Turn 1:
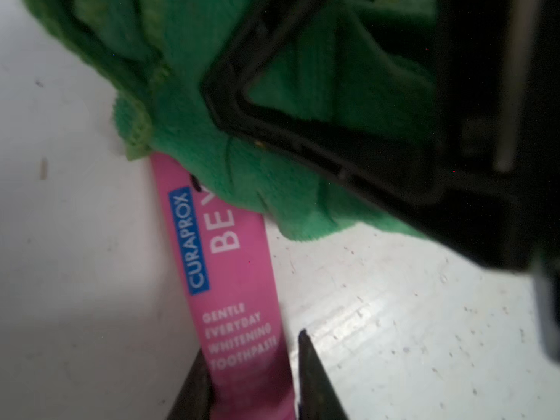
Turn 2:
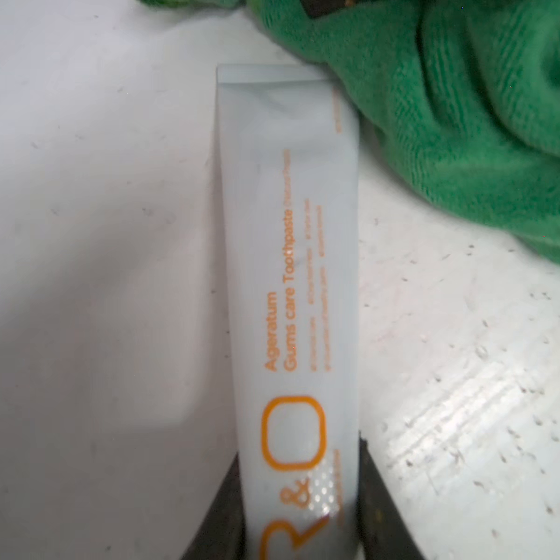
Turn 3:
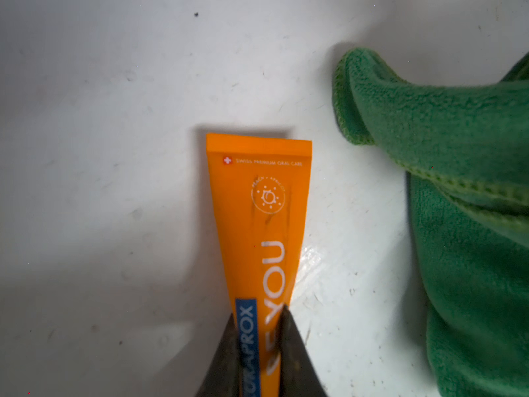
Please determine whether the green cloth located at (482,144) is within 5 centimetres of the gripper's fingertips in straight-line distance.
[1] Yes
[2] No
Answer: 2
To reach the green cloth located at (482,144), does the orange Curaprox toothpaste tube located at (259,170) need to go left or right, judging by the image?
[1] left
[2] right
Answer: 2
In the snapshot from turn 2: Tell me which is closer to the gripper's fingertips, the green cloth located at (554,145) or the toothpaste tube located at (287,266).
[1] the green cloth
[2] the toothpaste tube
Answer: 2
